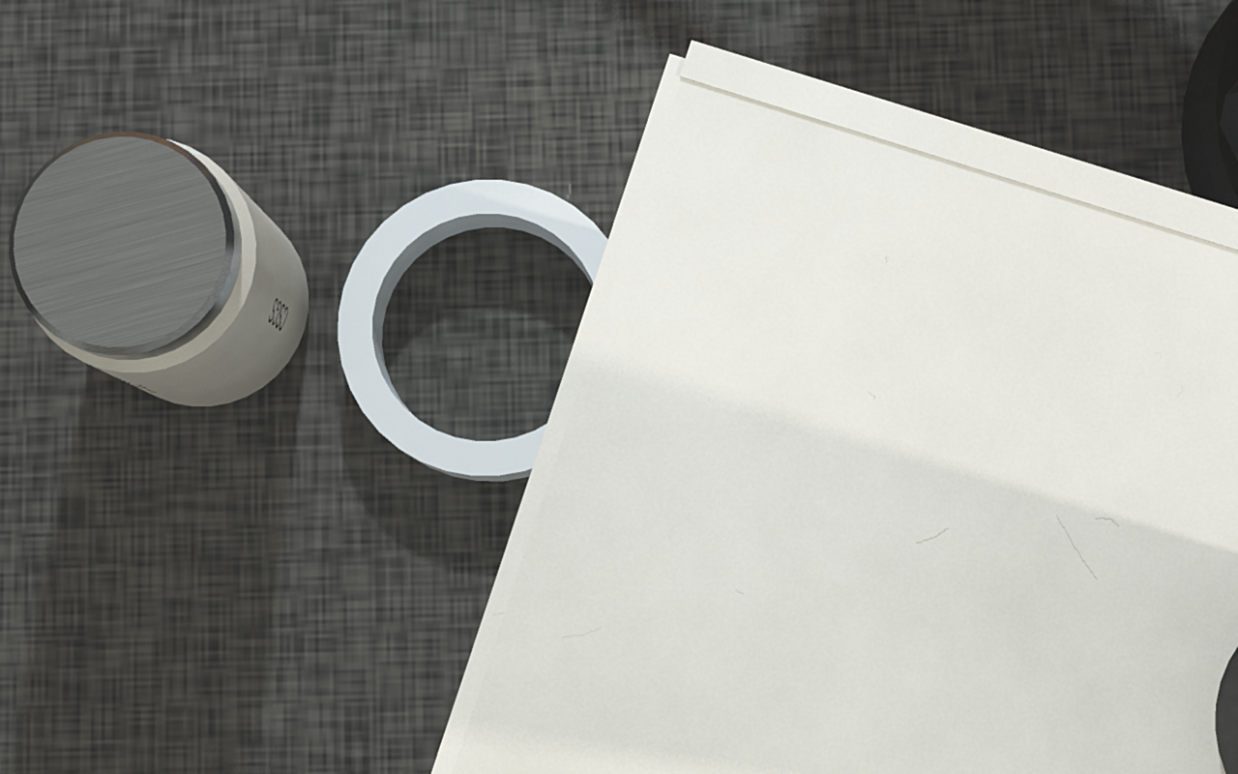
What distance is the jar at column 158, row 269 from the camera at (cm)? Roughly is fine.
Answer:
62
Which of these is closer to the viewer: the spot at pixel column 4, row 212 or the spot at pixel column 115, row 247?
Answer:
spot at pixel column 115, row 247
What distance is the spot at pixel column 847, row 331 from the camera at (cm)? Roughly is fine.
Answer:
45
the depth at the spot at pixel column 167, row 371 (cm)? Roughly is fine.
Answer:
64
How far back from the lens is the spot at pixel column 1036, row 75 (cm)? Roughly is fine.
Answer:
74
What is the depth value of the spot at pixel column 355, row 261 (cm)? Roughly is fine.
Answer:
72
